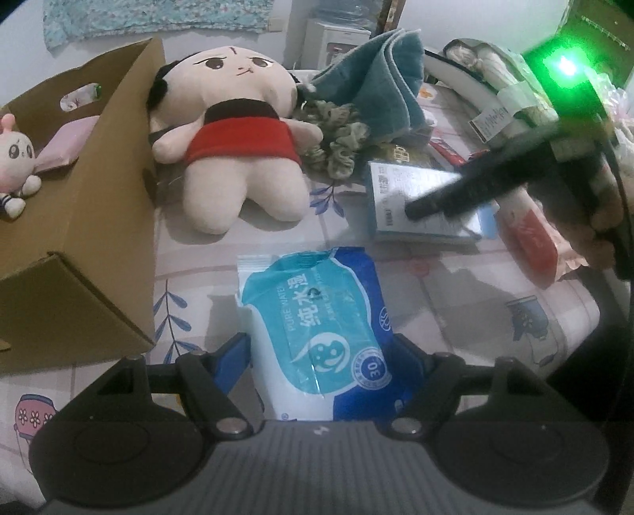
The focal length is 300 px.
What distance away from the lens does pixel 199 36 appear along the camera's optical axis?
1.100 m

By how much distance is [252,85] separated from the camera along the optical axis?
22.3 centimetres

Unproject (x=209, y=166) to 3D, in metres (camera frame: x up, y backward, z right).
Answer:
(0.079, -0.207, -0.085)

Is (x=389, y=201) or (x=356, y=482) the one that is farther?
(x=389, y=201)

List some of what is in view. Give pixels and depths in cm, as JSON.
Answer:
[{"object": "bedsheet", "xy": [455, 308], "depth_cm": 23.4}, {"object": "carton", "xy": [99, 205], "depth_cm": 12.6}]

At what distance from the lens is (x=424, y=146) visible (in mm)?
323

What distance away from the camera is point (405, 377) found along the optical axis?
0.400 feet

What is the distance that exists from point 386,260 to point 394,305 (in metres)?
0.042

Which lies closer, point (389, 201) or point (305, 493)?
point (305, 493)

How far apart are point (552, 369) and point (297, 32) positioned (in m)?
1.824

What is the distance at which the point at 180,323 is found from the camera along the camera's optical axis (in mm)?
192

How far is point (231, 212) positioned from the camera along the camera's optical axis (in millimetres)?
222

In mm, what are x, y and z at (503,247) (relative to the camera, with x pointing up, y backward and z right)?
(24, -287, 205)

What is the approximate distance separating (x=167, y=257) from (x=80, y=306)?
111 millimetres

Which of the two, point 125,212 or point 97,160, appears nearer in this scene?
point 97,160

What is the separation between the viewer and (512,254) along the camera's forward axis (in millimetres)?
285

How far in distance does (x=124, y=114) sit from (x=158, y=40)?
8.95 inches

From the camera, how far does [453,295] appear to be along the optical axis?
0.240 m
